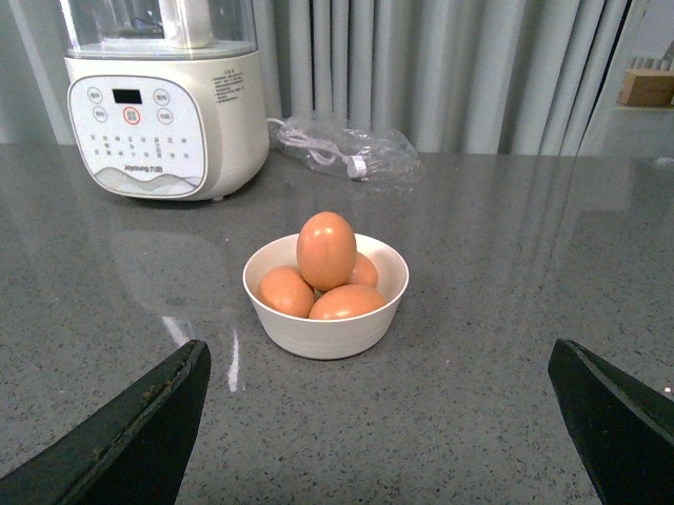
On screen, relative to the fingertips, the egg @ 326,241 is higher.
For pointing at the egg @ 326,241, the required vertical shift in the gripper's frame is down.
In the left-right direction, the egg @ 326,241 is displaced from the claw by 1.6 centimeters to the left.
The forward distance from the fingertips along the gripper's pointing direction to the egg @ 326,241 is 17.5 centimeters.
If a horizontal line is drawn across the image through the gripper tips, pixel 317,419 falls below it.
